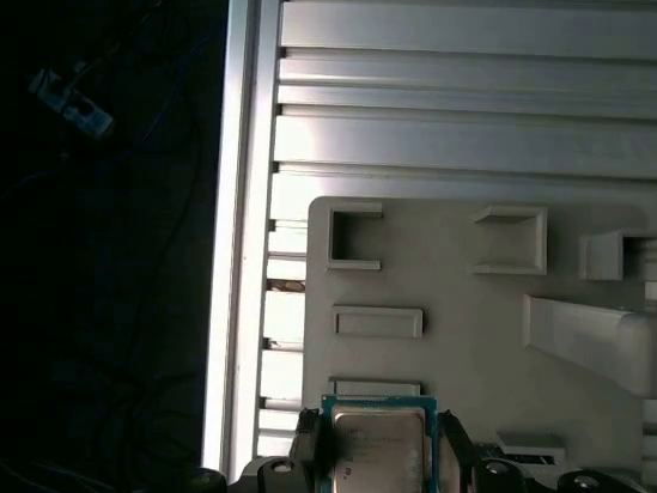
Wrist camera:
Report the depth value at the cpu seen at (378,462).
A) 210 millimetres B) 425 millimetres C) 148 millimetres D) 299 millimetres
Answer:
C
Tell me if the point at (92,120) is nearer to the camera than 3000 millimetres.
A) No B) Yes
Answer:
B
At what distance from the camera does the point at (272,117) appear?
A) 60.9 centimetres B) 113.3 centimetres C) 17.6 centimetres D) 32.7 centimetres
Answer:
D
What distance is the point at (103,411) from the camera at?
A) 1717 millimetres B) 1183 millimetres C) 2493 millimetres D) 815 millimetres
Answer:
B
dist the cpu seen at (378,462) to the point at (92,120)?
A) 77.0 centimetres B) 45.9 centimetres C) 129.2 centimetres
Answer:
C
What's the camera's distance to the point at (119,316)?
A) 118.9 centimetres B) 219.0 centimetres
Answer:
A
